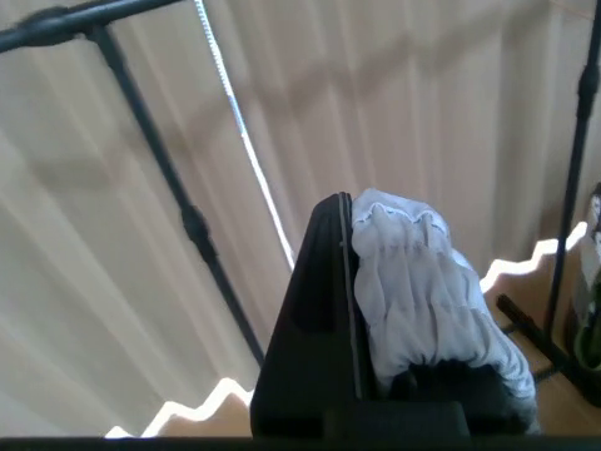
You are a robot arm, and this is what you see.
Going by depth from the camera, is the surface at column 283, row 80 the nearer one relative to the surface at column 268, row 268? Return a boolean. -> true
Does the surface at column 28, row 400 appear deeper in the image than the surface at column 28, row 84? Return a boolean. -> true
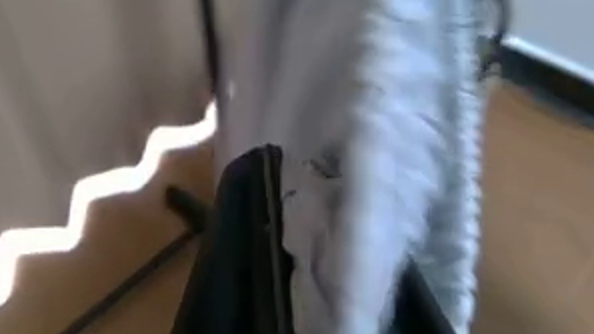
Does the surface at column 163, row 103 appear deeper in the image than the surface at column 61, row 15? Return a boolean. -> true
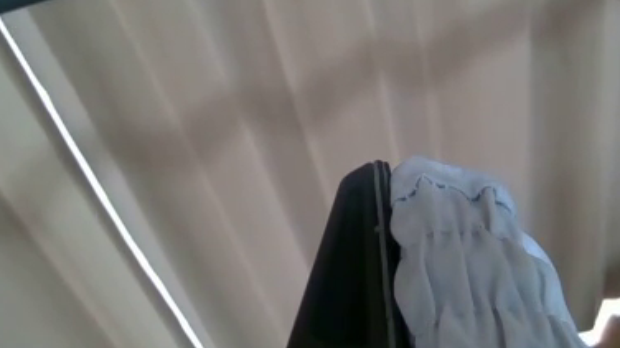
Does the surface at column 581, row 286 appear deeper in the image than the surface at column 305, row 27? Return a boolean. -> true
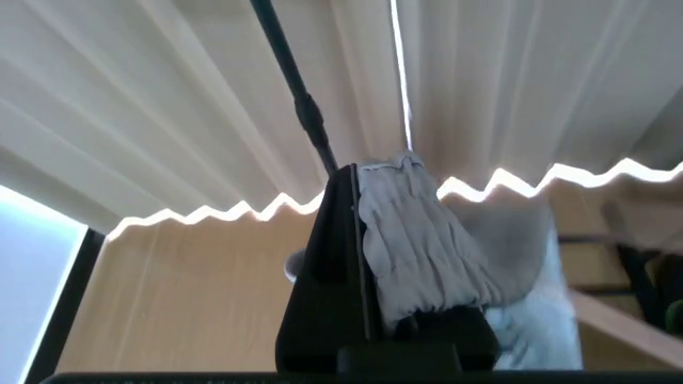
Does the surface at column 160, row 321 appear deeper in the image than the surface at column 604, row 203? Return a boolean. -> true
